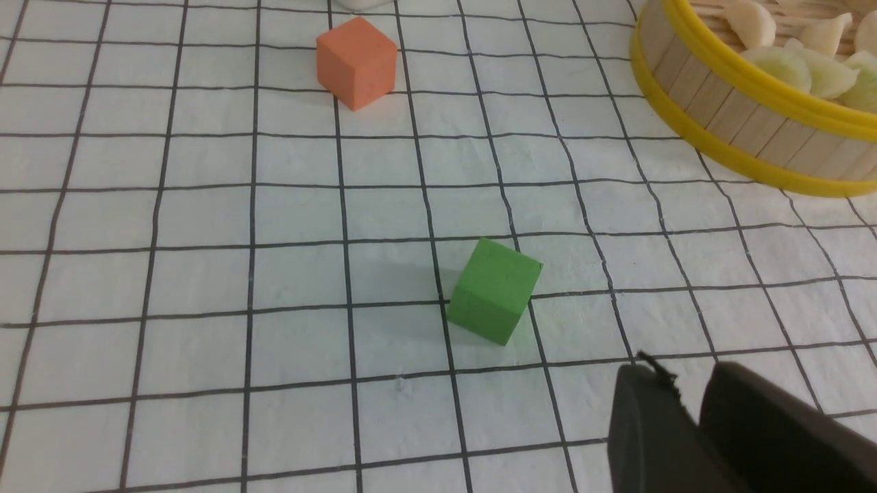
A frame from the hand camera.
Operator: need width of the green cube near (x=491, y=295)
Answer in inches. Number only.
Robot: 1.3
